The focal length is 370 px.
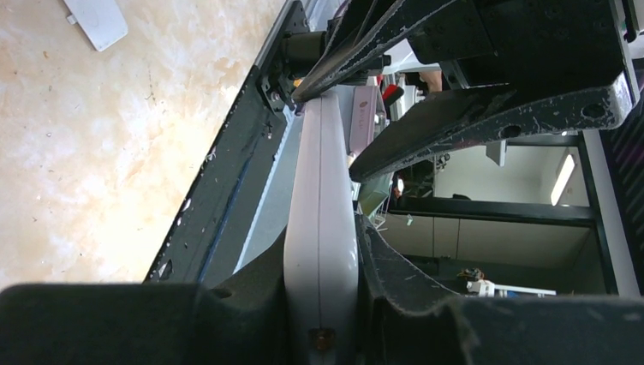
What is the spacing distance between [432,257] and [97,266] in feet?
15.287

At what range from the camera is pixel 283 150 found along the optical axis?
0.550 meters

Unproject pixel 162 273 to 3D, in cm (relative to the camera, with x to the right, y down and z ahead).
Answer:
(-14.2, 8.1, 33.3)

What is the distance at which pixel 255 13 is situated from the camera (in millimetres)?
464

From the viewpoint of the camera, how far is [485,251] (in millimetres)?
4354

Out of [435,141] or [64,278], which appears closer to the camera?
[435,141]

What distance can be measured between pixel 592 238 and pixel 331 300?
481.8cm

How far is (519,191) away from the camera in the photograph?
4474 mm

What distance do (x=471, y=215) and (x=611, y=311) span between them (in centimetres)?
449.7

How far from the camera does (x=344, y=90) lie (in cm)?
85.2

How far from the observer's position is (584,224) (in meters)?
3.909

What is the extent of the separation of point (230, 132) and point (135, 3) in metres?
0.164

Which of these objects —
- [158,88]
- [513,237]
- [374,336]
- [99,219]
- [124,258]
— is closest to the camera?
[374,336]

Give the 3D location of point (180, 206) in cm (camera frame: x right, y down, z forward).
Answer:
(-13.4, 2.2, 35.4)

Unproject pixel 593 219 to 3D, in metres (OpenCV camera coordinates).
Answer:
(2.942, 0.403, 3.896)

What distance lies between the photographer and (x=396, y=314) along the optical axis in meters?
0.063

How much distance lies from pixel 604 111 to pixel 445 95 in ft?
0.243

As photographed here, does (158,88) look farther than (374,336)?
Yes

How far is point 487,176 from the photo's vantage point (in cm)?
477.2

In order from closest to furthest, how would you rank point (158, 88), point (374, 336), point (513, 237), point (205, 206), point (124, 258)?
point (374, 336)
point (124, 258)
point (158, 88)
point (205, 206)
point (513, 237)

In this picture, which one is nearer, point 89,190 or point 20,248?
point 20,248

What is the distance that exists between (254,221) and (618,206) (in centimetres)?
472.5

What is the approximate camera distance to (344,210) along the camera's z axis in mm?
95
